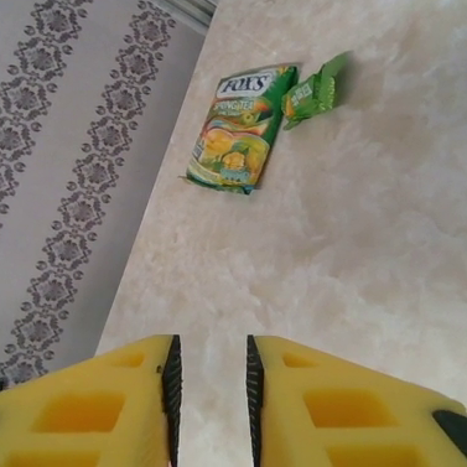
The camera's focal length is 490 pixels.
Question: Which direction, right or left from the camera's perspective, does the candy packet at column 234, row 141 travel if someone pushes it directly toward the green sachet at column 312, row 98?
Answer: Right

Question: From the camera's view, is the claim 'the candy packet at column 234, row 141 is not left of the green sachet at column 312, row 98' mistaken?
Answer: Yes

